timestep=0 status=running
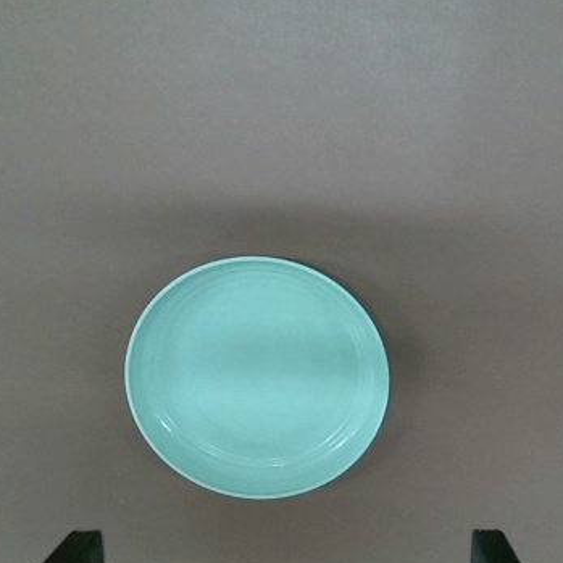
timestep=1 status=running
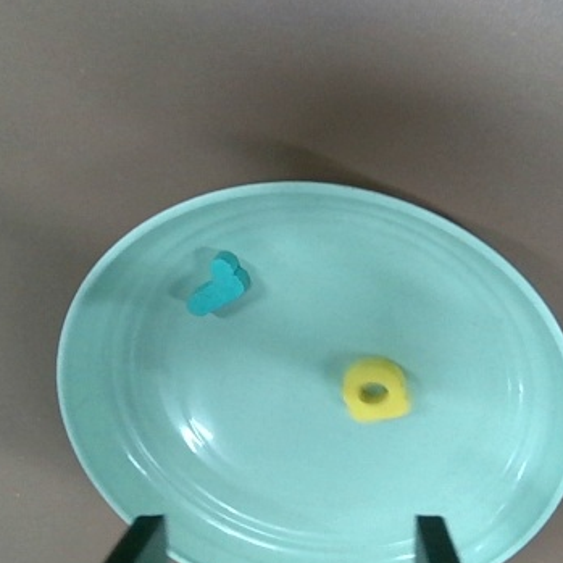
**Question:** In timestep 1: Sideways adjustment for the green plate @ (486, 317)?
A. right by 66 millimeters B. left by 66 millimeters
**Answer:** A. right by 66 millimeters

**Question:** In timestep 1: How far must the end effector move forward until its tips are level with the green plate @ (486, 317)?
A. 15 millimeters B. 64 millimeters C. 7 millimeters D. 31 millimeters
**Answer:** B. 64 millimeters

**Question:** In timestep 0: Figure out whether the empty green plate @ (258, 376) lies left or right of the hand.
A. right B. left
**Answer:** B. left

